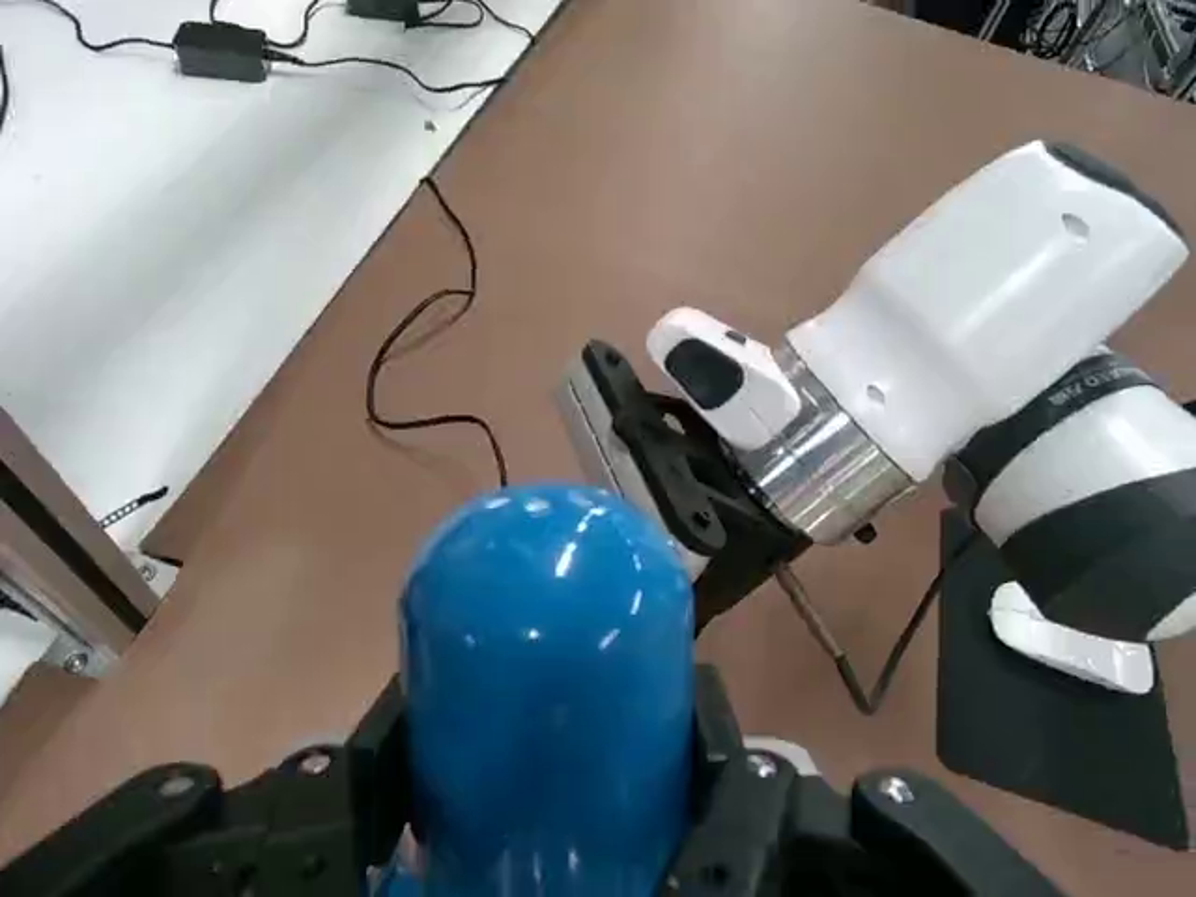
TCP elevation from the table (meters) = 0.285
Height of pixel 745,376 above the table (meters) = 0.236
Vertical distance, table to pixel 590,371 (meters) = 0.219
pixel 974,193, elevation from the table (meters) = 0.302
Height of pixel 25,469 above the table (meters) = 0.165
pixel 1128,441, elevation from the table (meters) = 0.249
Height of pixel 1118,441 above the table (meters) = 0.248
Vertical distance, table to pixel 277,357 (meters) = 0.000
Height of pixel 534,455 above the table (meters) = 0.000
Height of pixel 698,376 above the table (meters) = 0.229
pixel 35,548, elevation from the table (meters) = 0.126
